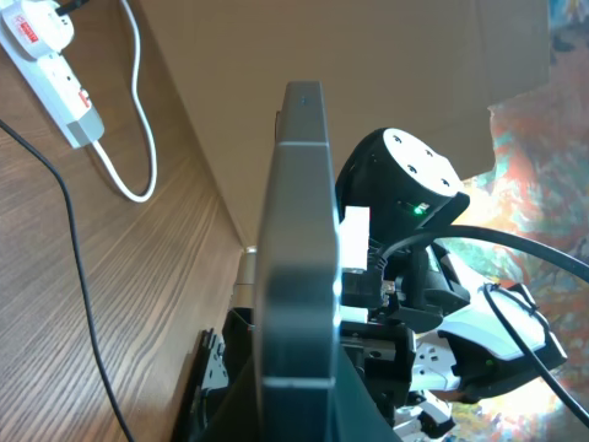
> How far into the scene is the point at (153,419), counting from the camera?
46.5 cm.
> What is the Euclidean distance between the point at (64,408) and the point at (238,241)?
65.7 cm.
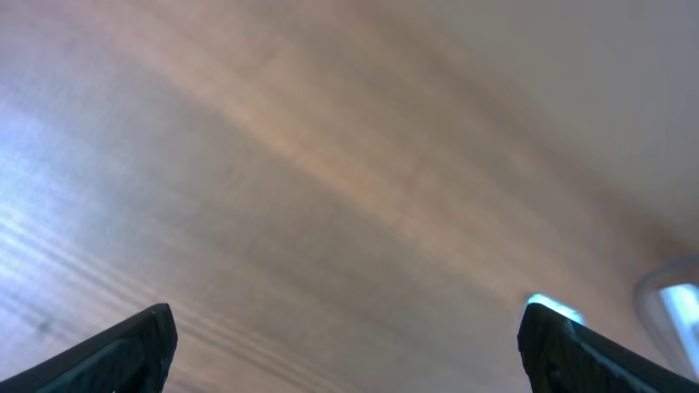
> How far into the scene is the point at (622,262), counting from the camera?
48.4 cm.
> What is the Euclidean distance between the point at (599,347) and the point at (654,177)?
73.3 cm.
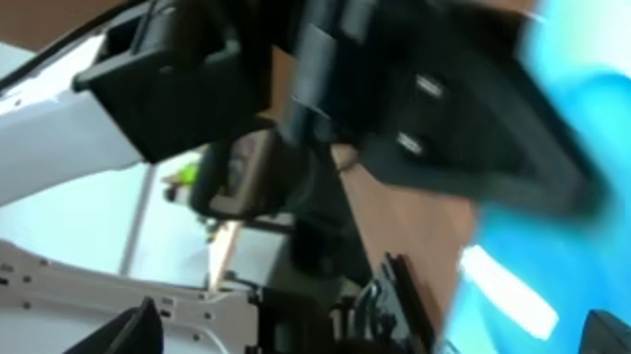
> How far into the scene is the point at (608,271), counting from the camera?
16.2 cm.
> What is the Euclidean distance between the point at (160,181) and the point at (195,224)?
22.8 cm.
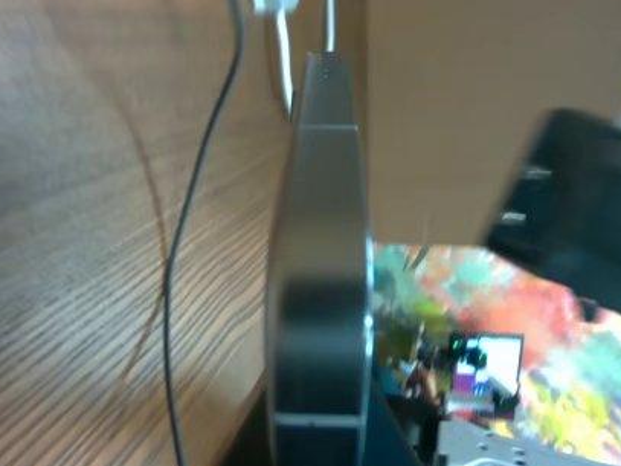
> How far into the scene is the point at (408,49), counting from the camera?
78.8 cm.
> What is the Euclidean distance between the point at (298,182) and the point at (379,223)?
86.7 cm.
